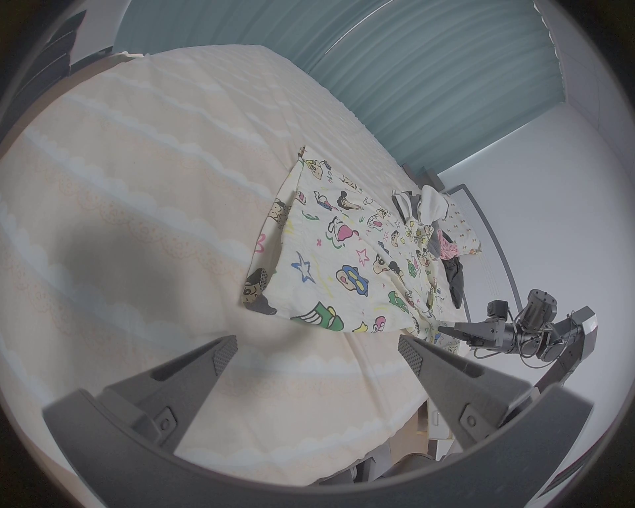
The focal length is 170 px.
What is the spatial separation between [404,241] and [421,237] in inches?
5.03

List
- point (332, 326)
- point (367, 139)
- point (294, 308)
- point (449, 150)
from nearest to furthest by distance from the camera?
1. point (294, 308)
2. point (332, 326)
3. point (367, 139)
4. point (449, 150)

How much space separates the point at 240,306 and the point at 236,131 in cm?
21.2

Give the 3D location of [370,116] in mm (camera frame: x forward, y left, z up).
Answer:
(1132, -435, 1120)

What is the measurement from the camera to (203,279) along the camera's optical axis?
0.108 m

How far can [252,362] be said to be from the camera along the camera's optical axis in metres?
0.105

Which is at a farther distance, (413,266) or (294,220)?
(413,266)

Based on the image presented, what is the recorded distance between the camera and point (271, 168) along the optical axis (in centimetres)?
19.6

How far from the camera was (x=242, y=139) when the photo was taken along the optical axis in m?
0.183

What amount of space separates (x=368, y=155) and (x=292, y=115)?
405 mm

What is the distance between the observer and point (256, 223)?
0.512 ft

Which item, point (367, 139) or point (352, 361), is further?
point (367, 139)

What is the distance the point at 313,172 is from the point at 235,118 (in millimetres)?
142

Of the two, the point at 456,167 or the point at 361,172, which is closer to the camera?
the point at 361,172

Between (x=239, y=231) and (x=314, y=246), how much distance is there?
6.8 cm

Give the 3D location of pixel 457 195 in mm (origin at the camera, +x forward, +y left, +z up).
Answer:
(1367, -1409, 580)

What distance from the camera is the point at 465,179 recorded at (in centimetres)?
134.9

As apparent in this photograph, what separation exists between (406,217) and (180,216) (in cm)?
58.6

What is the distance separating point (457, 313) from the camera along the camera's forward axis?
2.397 ft

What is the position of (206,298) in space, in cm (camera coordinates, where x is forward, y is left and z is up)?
(10.5, 7.7, -3.1)

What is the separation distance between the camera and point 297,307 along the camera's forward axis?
0.108 m

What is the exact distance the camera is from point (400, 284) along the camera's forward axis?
0.281 meters

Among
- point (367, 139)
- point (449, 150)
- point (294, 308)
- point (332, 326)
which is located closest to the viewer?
point (294, 308)
